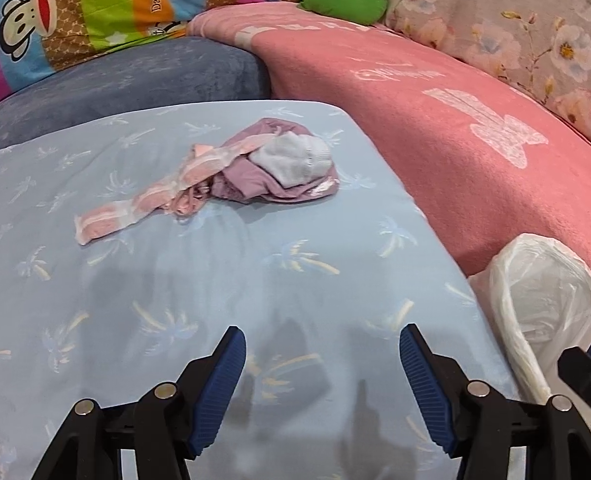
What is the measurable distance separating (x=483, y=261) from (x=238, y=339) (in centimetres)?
39.8

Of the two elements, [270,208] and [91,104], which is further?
[91,104]

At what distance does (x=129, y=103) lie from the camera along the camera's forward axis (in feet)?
1.63

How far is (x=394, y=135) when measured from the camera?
430 millimetres

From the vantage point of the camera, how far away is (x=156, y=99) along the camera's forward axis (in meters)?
0.53

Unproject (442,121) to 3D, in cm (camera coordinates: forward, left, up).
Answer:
(37.6, -20.7, 17.4)

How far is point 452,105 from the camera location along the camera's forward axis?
0.42 meters

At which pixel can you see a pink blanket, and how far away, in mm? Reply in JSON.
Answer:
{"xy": [514, 175], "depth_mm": 318}

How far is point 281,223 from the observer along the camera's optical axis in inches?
10.43

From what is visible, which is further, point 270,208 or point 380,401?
point 270,208

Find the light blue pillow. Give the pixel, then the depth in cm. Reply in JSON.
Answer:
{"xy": [71, 298], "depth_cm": 19.1}

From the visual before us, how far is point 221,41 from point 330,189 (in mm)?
704

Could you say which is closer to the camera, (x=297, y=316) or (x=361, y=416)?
(x=361, y=416)

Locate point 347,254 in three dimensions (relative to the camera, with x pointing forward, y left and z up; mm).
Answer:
(251, -43, -12)

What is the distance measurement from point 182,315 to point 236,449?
9.8 centimetres

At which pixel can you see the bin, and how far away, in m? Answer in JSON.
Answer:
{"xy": [549, 289], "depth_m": 0.301}

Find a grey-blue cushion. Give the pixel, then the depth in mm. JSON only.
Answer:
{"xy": [144, 83], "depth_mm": 511}

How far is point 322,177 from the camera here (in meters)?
0.28

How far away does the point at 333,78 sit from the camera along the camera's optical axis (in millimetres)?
482

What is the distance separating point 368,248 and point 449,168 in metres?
0.22

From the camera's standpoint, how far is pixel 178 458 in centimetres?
5.2
